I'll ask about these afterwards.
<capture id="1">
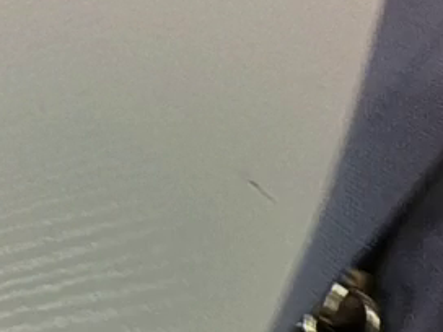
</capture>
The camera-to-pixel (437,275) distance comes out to 0.144 metres.
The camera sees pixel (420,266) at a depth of 0.146 metres.
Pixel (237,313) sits 0.139 metres from the camera.
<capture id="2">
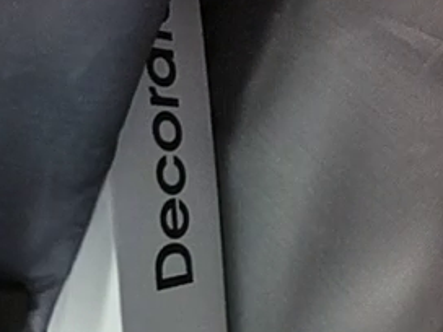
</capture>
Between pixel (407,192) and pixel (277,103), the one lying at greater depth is pixel (277,103).
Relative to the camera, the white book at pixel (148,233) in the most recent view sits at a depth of 0.145 metres.
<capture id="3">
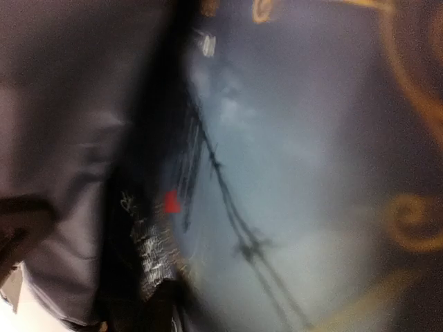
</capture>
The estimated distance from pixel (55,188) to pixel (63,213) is 0.016 metres.
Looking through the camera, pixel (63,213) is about 0.104 metres away.
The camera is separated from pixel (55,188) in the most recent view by 0.097 metres.
